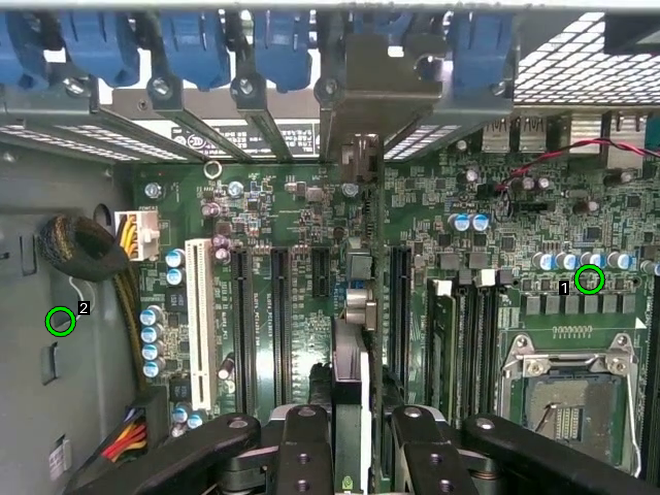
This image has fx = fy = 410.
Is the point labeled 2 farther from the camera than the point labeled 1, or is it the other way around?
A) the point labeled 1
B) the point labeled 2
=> A
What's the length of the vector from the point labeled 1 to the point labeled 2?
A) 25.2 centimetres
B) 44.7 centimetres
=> A
